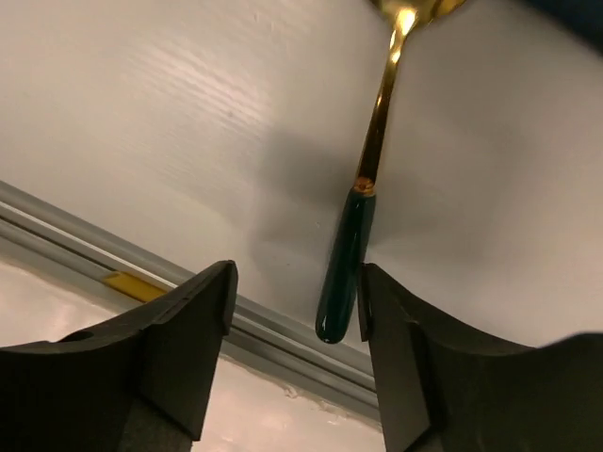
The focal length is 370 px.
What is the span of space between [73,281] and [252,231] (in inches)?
4.38

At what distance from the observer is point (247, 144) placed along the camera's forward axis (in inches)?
5.58

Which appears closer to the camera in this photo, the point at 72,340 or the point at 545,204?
the point at 72,340

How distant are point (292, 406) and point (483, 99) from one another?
19.7 centimetres

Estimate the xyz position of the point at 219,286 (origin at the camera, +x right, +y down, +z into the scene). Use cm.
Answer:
(-3.2, 2.2, 13.1)

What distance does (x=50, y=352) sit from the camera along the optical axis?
1.93 inches

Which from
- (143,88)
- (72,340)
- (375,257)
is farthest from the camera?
(375,257)

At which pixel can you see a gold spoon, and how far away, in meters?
(356,250), 0.152 meters

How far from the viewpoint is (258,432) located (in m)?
0.25

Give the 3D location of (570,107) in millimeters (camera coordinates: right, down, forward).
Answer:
(83, -37, 116)

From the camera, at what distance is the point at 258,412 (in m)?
0.24

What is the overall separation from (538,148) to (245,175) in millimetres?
107

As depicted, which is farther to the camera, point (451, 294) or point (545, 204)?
point (451, 294)

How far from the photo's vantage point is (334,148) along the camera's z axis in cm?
13.7

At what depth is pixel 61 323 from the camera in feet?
0.71

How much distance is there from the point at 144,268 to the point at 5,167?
0.253 feet

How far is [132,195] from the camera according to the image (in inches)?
6.49

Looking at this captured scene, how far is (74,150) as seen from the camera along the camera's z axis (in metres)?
0.16
